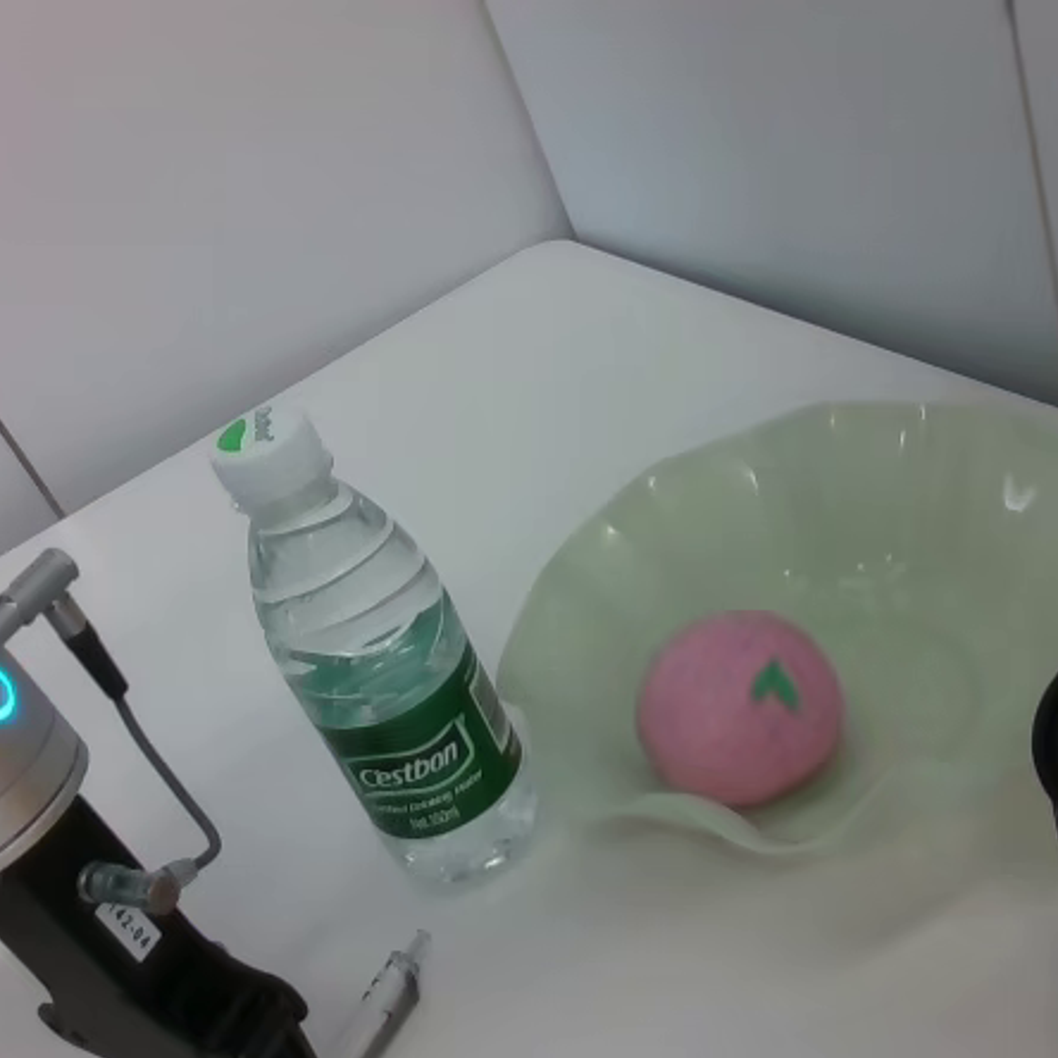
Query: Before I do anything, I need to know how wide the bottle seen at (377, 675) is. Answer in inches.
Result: 2.3 in
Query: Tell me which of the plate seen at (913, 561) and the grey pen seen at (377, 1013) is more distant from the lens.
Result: The plate
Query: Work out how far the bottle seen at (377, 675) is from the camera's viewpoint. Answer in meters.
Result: 0.450 m
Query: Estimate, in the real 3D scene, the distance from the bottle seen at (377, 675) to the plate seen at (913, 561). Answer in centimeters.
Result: 21.4 cm
